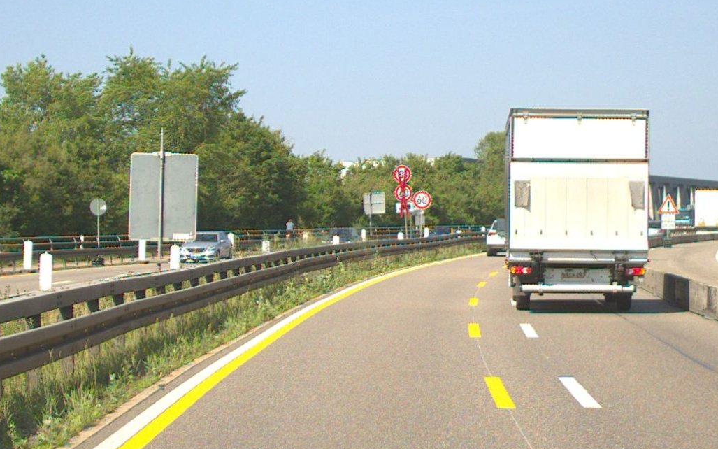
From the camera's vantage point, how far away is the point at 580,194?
38743 mm

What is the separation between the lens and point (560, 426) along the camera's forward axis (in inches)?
697

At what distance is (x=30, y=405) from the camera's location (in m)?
17.7

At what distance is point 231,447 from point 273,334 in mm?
14645

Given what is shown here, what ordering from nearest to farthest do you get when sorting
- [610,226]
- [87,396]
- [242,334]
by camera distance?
[87,396] → [242,334] → [610,226]

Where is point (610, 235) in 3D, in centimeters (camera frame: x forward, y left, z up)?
(3868, -407, -18)

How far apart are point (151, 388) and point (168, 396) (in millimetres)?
759

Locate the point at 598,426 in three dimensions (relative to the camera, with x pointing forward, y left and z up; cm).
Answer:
(1775, -178, -149)

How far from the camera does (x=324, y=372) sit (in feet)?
77.7

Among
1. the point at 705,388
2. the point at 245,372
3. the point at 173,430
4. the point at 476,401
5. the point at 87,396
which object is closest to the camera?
the point at 173,430

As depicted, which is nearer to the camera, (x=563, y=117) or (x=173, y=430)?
(x=173, y=430)

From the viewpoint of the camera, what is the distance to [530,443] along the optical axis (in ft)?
53.7

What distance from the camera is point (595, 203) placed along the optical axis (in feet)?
127

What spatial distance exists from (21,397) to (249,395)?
262cm

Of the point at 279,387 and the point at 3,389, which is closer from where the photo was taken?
the point at 3,389

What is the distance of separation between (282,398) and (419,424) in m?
2.32

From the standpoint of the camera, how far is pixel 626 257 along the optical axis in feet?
127

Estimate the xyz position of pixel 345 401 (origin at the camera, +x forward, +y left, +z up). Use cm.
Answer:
(1977, 12, -145)

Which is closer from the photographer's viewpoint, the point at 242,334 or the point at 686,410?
the point at 686,410

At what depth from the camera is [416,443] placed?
16360 millimetres

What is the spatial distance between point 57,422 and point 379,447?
256 cm

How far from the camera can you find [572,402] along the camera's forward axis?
2007 centimetres

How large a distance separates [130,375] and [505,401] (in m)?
4.06
